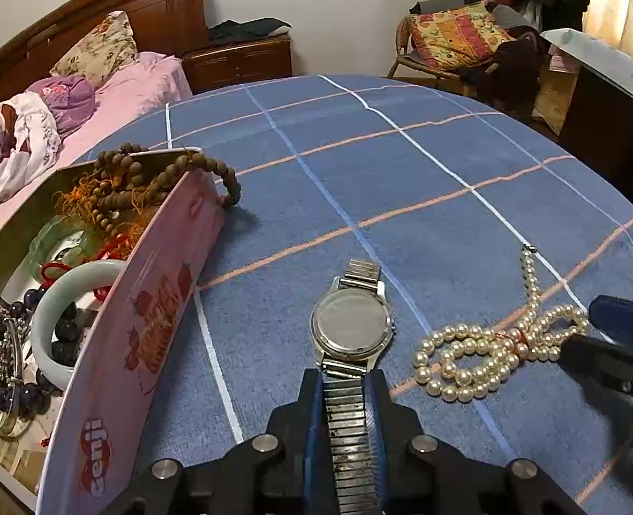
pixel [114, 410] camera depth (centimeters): 9.3
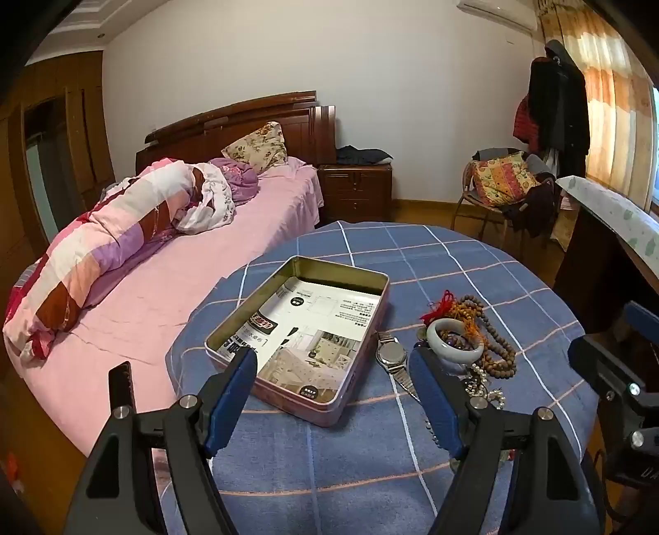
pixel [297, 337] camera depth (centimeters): 30.4
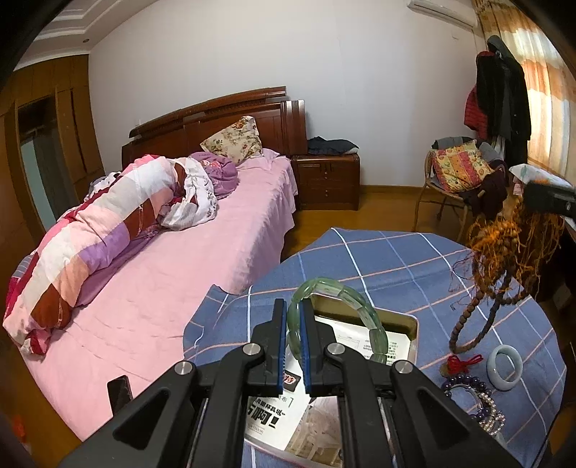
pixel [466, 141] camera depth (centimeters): 111.3
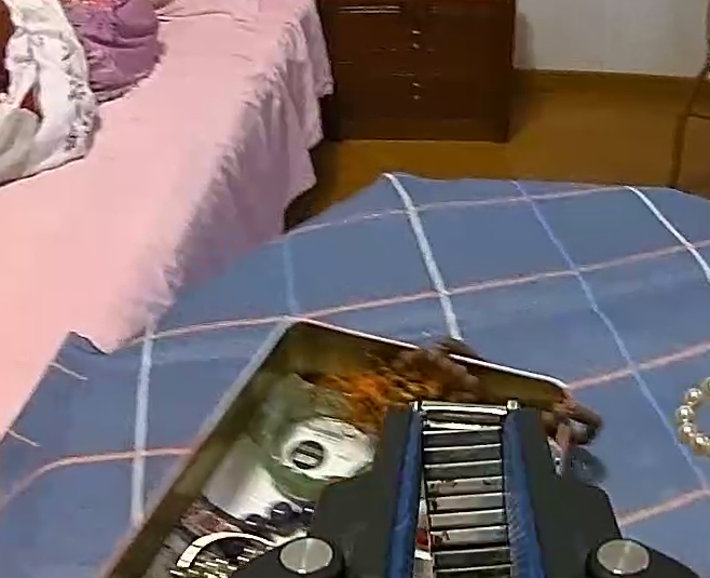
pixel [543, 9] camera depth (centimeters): 199.9
